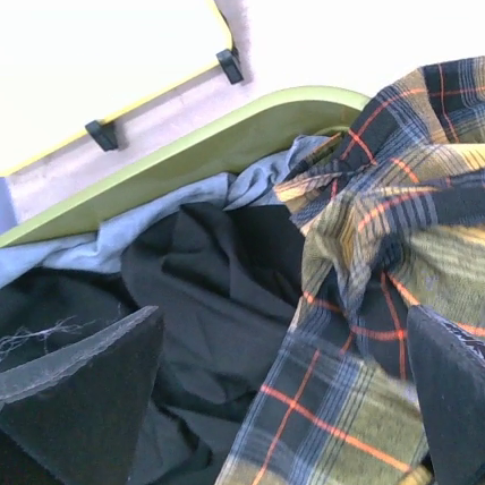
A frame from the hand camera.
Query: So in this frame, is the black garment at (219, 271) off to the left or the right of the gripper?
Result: Left
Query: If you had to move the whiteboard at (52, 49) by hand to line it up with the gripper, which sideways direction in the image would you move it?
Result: Right
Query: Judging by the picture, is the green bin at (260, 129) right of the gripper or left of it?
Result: Left
